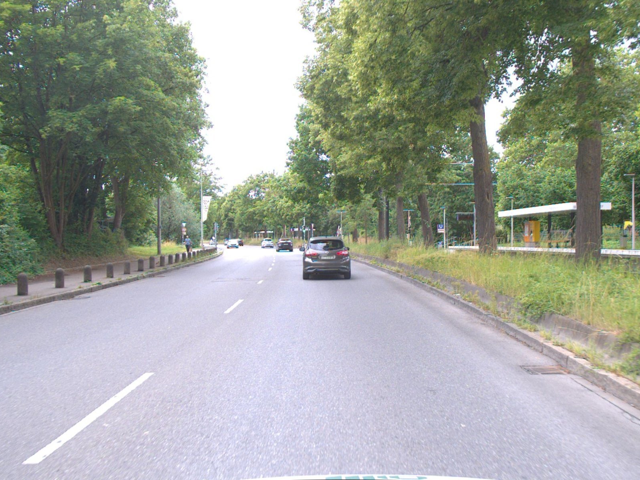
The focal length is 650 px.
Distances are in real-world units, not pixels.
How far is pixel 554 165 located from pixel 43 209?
50.2 metres

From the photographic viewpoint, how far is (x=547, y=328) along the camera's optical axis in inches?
359

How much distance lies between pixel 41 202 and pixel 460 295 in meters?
23.0

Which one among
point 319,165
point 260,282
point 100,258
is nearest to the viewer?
point 260,282

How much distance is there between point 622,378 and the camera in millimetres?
6495

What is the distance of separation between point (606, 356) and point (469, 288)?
27.5 ft

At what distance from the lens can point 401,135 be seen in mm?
17702

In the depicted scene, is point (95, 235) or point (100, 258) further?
point (95, 235)

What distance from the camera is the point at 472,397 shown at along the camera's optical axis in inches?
253

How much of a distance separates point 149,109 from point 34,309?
13818 mm

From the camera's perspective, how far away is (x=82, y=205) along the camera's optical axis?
36004 millimetres

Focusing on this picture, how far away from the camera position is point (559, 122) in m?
10.5

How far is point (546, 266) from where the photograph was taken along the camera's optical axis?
38.5 ft

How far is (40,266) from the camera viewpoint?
1005 inches

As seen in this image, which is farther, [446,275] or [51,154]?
[51,154]

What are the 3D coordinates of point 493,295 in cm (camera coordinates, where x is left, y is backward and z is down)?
(-359, -1325, 109)

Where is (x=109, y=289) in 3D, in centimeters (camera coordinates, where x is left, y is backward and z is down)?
(704, -2188, 158)

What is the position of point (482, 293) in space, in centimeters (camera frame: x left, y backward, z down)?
(-358, -1409, 112)

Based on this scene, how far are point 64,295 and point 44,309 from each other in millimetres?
2158

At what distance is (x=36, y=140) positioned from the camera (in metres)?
30.6

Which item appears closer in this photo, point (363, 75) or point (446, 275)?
point (363, 75)

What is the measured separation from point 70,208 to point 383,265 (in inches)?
605

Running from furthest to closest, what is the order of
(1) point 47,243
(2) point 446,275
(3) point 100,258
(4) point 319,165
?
(4) point 319,165
(3) point 100,258
(1) point 47,243
(2) point 446,275
